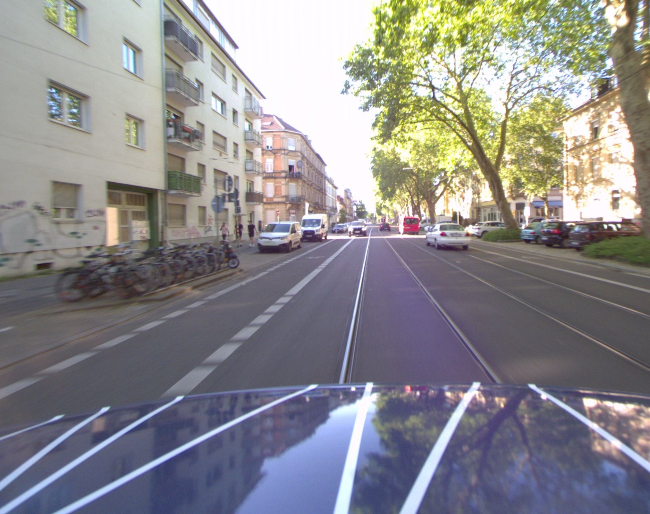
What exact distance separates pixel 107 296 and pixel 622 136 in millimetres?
34621

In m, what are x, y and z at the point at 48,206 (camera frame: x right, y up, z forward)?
(-9.07, 1.76, 11.92)

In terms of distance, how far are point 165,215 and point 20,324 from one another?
11857 mm

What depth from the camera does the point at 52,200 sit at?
12238mm

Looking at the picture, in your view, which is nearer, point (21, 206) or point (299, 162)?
point (21, 206)

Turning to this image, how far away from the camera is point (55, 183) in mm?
12083

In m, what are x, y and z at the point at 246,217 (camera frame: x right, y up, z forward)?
(-6.54, 3.54, 28.33)

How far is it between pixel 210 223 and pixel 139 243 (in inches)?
236

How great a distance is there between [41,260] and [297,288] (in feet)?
29.4

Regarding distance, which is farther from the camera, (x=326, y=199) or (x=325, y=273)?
(x=326, y=199)

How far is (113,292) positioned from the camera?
26.0ft

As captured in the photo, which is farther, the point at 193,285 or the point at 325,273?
the point at 325,273

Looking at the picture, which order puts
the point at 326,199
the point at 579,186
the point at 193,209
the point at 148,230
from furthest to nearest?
the point at 326,199, the point at 579,186, the point at 193,209, the point at 148,230

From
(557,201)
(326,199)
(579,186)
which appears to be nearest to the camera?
(579,186)

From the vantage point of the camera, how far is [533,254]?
14423 millimetres

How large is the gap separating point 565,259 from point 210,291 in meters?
13.5

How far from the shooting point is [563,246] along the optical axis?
48.5 ft

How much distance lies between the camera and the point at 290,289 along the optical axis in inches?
347

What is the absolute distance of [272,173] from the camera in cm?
4679

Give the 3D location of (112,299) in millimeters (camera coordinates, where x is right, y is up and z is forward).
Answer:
(-4535, -866, 7828)

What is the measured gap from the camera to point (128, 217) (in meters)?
16.2

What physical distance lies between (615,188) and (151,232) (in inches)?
1357

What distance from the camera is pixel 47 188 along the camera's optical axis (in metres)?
11.8
